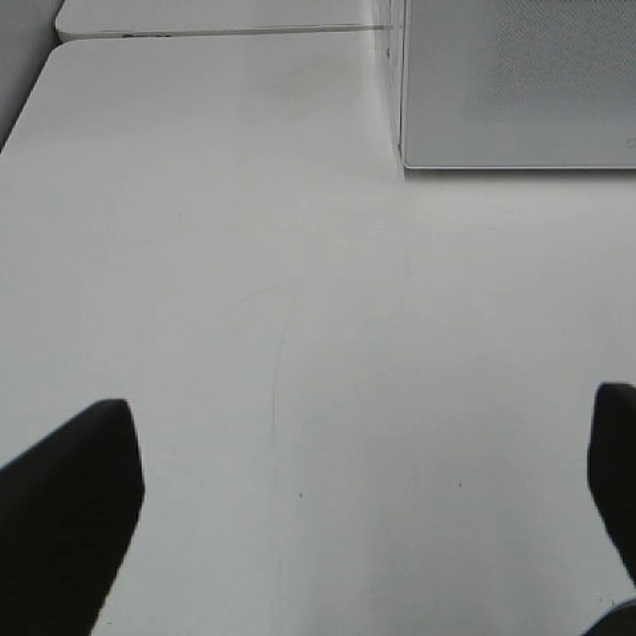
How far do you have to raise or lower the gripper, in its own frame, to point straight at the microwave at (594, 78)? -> 0.046 meters up
